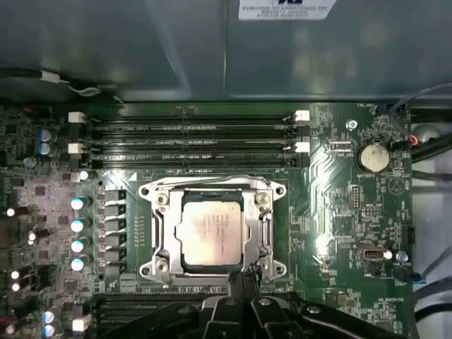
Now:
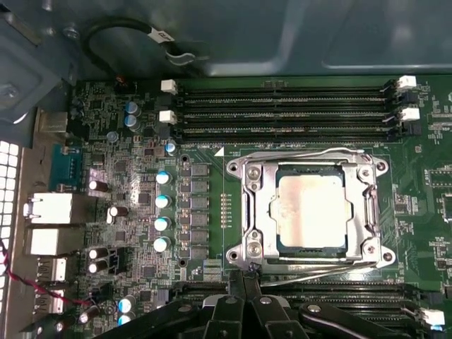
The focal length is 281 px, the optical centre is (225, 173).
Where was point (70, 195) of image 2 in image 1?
out of view
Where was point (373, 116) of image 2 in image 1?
[275, 143]
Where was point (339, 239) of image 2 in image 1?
[236, 257]
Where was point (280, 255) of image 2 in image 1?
[185, 271]
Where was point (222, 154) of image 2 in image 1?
[135, 179]
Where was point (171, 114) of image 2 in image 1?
[79, 146]
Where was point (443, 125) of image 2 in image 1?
[339, 151]
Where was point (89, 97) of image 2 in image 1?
[4, 121]
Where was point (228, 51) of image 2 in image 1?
[131, 85]
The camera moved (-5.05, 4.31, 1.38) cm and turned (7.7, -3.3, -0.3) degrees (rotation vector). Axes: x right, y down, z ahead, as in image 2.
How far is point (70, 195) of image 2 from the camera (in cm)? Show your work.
In image 1: out of view, so can't triangulate
Estimated depth ≈ 15.6 cm
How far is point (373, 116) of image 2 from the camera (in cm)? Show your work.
In image 1: (275, 143)
Lens distortion: small
With the camera's turn undone = (275, 143) rotated by (-7.7, 3.3, 0.3) degrees = (292, 181)
Shift in x = 292 - 373 = -81 px
Pixels from centre = 292 - 225 = 67 px
Depth = (focal length * move right - pixels from centre * move ahead) / shift = (281 * (-5.05) - 67 * 1.38) / (-81) = (-1419.05 - 92.46) / (-81) = -1511.51 / (-81) = 18.7 cm
